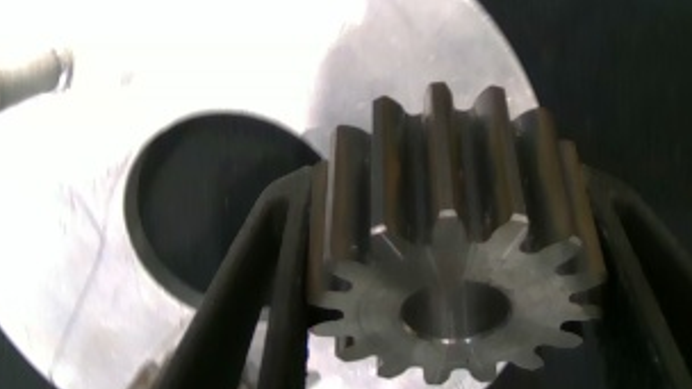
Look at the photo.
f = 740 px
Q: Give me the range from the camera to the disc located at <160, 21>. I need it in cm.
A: 15.3 cm.
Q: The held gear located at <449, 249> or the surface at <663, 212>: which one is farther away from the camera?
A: The surface at <663, 212>.
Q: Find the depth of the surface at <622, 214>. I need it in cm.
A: 10.3 cm.
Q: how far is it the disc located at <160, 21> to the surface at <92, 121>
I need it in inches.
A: 1.1 in.
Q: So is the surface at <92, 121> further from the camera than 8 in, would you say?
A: No.
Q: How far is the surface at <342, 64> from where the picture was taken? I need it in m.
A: 0.151 m.
